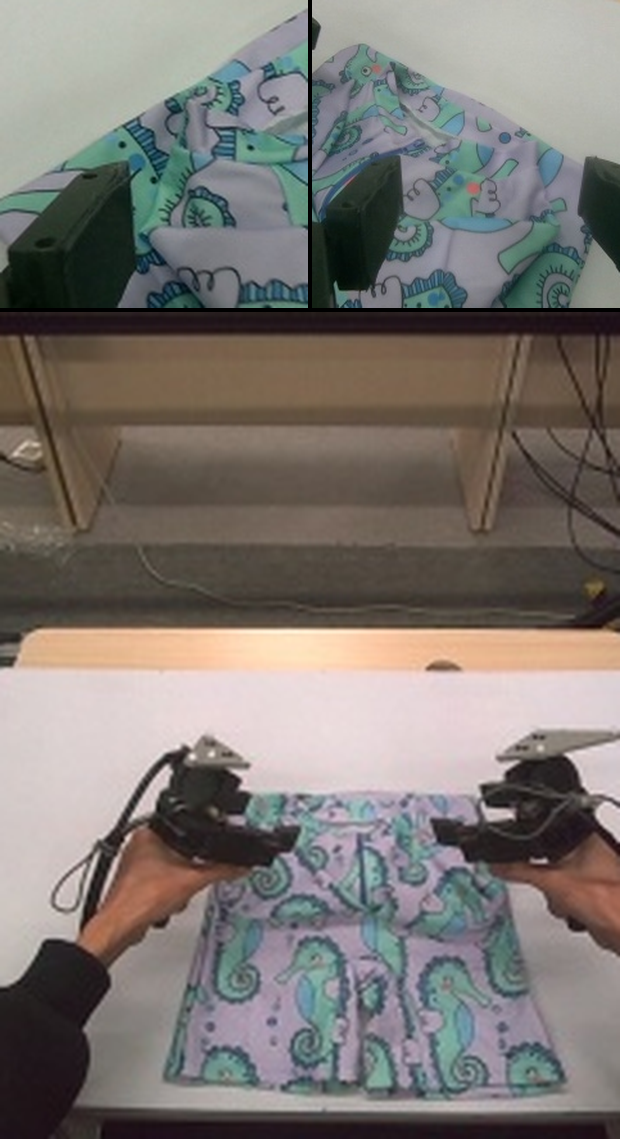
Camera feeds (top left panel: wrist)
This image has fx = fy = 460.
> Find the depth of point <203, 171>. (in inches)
6 inches.
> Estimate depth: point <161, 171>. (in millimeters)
The depth is 166 millimeters.
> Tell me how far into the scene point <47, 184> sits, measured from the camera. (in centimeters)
Approximately 16 centimeters.
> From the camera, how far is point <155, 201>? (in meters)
Maybe 0.16 meters.
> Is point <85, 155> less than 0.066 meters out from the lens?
No
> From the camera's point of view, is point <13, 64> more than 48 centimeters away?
No
